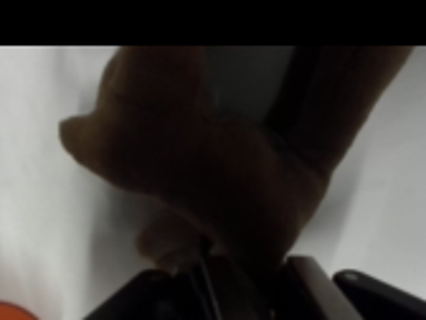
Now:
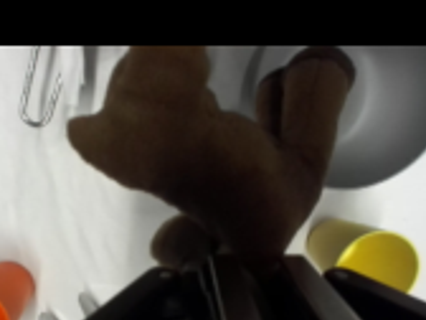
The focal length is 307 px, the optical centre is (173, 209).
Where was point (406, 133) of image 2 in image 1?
out of view
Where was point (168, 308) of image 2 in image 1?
on the gripper
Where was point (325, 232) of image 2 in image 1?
out of view
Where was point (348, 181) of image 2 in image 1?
out of view
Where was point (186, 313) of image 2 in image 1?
on the gripper
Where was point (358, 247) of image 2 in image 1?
out of view
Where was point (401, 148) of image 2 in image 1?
out of view
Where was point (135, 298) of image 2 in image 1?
on the gripper
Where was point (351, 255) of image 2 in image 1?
out of view
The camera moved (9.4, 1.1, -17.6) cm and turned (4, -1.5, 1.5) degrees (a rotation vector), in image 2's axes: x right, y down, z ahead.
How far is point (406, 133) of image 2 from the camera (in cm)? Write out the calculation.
Same point in image 1: out of view, so can't triangulate
Depth by eye ~ 29.0 cm
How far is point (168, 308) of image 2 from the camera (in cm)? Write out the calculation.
Same point in image 1: it moves with the camera, so can't triangulate
Depth by eye ~ 10.6 cm
